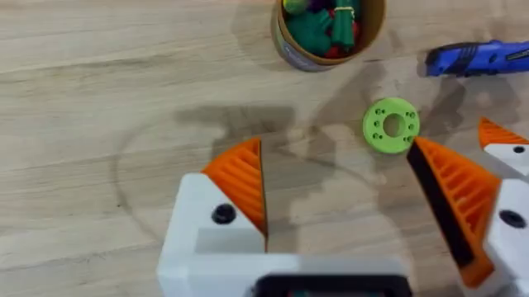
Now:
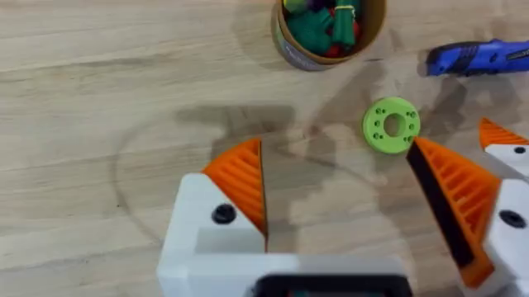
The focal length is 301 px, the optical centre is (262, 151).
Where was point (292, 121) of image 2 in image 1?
[292, 122]
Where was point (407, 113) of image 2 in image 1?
[407, 113]
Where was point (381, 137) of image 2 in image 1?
[381, 137]
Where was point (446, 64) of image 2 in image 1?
[446, 65]
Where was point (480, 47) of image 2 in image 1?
[479, 47]
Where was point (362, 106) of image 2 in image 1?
[362, 106]
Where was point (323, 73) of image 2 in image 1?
[323, 73]
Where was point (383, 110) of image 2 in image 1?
[383, 111]
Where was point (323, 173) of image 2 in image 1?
[323, 173]
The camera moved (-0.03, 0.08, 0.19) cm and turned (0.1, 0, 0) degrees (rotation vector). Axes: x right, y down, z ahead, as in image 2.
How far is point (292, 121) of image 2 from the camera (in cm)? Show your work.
Same point in image 1: (292, 122)
Lens distortion: small
Corrected for the turn = (292, 122) rotated by (-0.1, 0, 0) degrees = (292, 123)
Parallax in y = 123 - 121 = 2 px, too small to triangulate
Estimated depth ≈ 43.6 cm
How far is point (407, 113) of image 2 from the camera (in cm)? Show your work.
Same point in image 1: (407, 113)
Lens distortion: small
Corrected for the turn = (407, 113) rotated by (-0.1, 0, 0) degrees = (407, 114)
Parallax in y = 114 - 113 = 1 px, too small to triangulate
Estimated depth ≈ 44.5 cm
